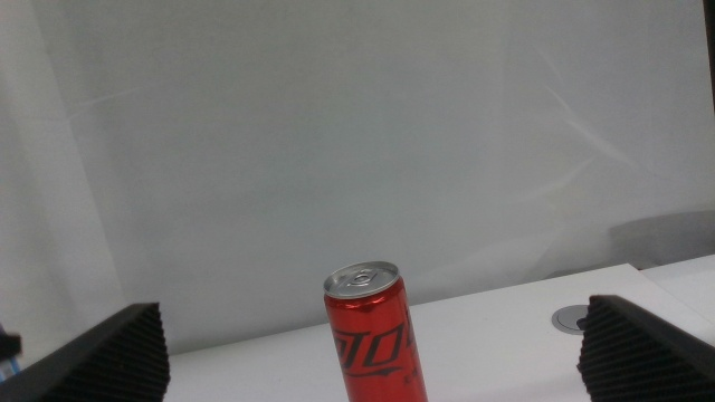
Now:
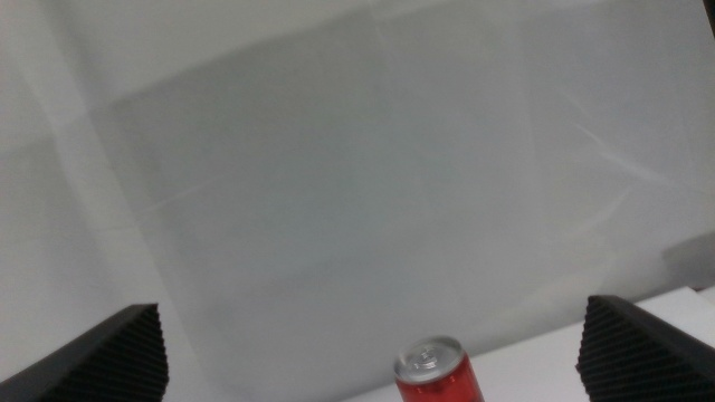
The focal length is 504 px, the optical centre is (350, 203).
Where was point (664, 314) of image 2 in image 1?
[601, 286]
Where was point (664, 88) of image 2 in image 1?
[640, 61]
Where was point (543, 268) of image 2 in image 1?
[491, 228]
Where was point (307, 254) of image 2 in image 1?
[253, 179]
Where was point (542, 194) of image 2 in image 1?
[503, 152]
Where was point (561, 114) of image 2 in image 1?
[535, 71]
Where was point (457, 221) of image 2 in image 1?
[414, 167]
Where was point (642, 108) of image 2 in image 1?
[615, 79]
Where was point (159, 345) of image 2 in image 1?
on the gripper
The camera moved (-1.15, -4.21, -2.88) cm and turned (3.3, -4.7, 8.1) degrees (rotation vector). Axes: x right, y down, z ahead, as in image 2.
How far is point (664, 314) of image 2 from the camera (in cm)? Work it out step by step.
Same point in image 1: (601, 286)
Lens distortion: small
Corrected for the turn = (601, 286) rotated by (-3.3, 4.7, -8.1) degrees = (670, 279)
Disparity in y = 279 - 314 = -35 px
Pixels from centre = 279 - 203 = 76 px
Depth = (focal length · move down - pixels from centre · move ahead) / disparity = (504 · (-4.21) - 76 · (-2.88)) / (-35) = (-2121.84 - (-218.88)) / (-35) = -1902.96 / (-35) = 54.4 cm
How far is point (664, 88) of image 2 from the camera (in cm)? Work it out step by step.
Same point in image 1: (640, 61)
Lens distortion: small
Corrected for the turn = (640, 61) rotated by (-3.3, 4.7, -8.1) degrees = (670, 42)
Disparity in y = 42 - 88 = -46 px
Pixels from centre = 42 - 203 = -161 px
Depth = (focal length · move down - pixels from centre · move ahead) / disparity = (504 · (-4.21) - (-161) · (-2.88)) / (-46) = (-2121.84 - 463.68) / (-46) = -2585.52 / (-46) = 56.2 cm
